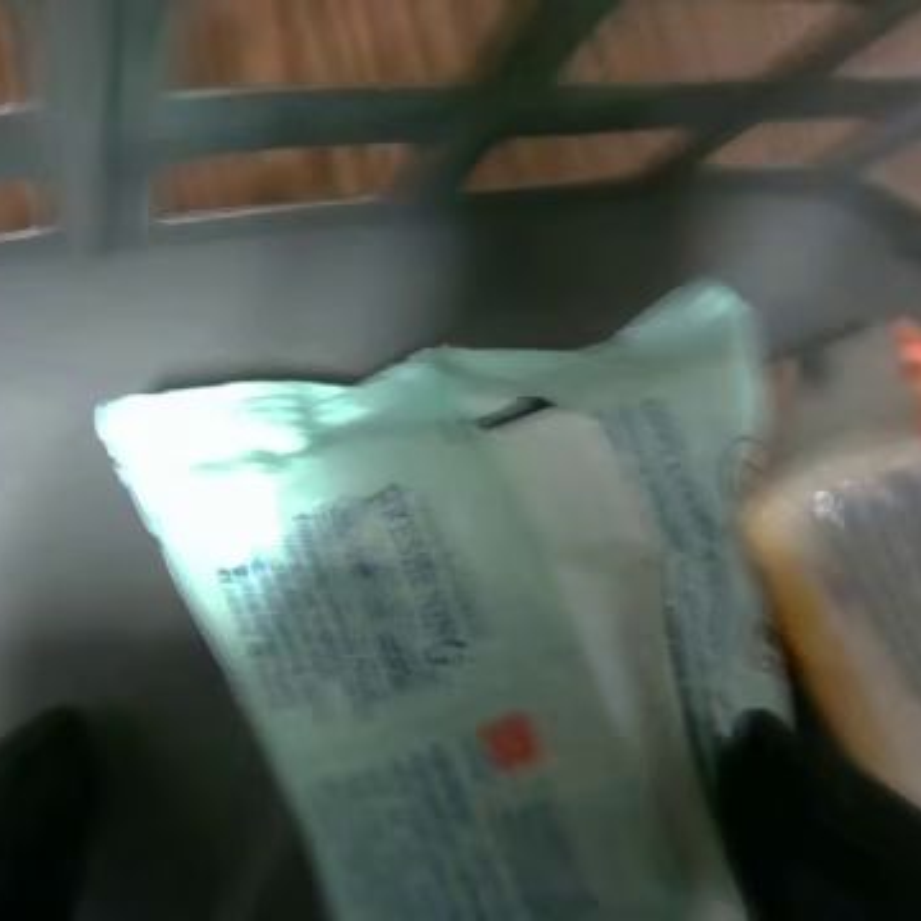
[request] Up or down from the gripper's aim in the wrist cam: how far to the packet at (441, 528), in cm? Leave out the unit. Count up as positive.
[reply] 2.6
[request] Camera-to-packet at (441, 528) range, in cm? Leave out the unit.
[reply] 9.0
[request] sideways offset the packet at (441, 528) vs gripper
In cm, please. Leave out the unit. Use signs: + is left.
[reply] -0.5
